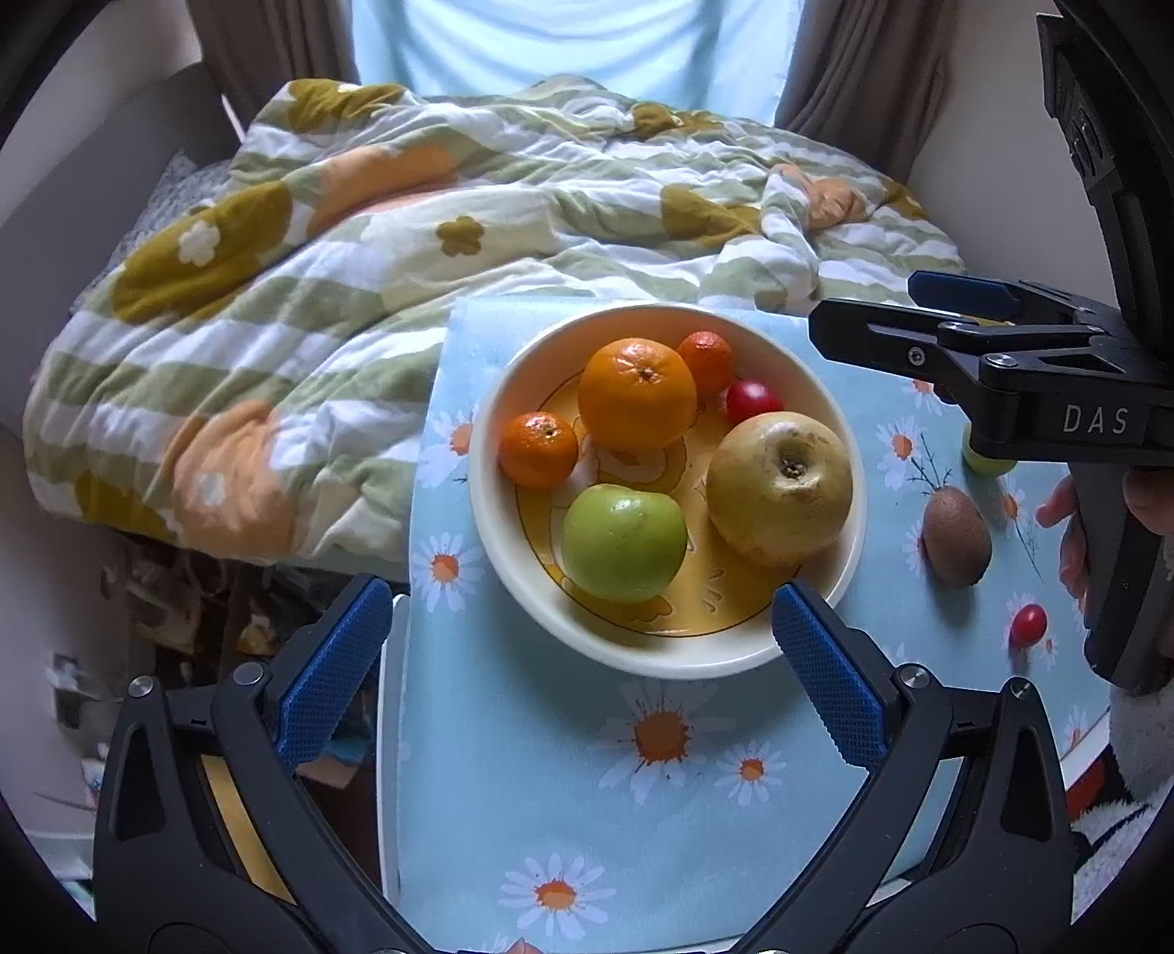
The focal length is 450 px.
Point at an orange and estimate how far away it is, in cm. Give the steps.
Location: (637, 392)
Edges: (578, 395), (696, 395)
Size in pixels = 696 - 578 = 118 px
Real size ≈ 5.6 cm
Distance = focal length * real size / size in pixels = 450 * 5.6 / 118 = 21.4 cm
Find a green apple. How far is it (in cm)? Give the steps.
Location: (625, 541)
Edges: (562, 533), (683, 556)
Size in pixels = sqrt((683 - 562)^2 + (556 - 533)^2) = 123 px
Real size ≈ 4.9 cm
Distance = focal length * real size / size in pixels = 450 * 4.9 / 123 = 17.9 cm
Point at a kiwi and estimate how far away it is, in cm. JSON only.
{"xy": [955, 538], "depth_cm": 19.9}
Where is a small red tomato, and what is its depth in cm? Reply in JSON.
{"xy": [748, 398], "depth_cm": 23.5}
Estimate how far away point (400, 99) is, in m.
0.608
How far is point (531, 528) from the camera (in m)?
0.217
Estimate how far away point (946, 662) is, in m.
0.189
